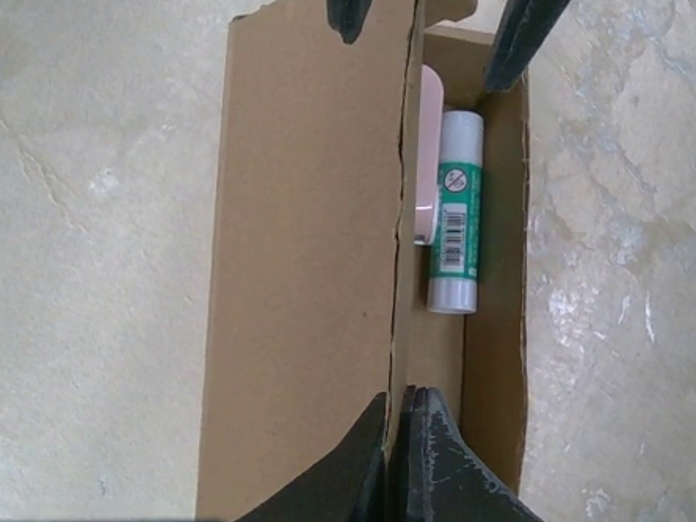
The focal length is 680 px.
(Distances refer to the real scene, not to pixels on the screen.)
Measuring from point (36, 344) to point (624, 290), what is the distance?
9.49 inches

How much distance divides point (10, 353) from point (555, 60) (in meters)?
0.257

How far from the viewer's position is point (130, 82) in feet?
0.949

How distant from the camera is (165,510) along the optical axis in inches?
10.38

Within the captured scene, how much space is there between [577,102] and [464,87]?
0.214 ft

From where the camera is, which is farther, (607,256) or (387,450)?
(607,256)

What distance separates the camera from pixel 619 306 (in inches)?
11.27

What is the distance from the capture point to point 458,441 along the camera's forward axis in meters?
0.116

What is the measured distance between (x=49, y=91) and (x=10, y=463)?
0.470ft

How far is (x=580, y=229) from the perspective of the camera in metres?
0.291

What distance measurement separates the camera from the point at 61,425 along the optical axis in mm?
267

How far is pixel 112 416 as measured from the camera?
0.880ft

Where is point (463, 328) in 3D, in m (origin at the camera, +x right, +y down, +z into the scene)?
(0.049, 0.029, 0.281)

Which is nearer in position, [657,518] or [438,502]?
[438,502]

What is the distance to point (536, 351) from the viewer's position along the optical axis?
0.280 m

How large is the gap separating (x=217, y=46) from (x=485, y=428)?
0.636ft

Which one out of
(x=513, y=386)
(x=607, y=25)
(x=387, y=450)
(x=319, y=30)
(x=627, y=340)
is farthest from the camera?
(x=607, y=25)

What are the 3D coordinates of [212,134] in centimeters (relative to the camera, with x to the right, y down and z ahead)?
(-5.4, -5.1, 28.8)

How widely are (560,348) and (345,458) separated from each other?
7.78 inches

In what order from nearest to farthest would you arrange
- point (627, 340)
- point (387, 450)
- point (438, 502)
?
point (438, 502) < point (387, 450) < point (627, 340)

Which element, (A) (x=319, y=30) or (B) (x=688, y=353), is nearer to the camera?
(A) (x=319, y=30)

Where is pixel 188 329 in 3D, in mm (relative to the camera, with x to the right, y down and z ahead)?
(-61, 27, 274)

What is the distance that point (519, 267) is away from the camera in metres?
0.264
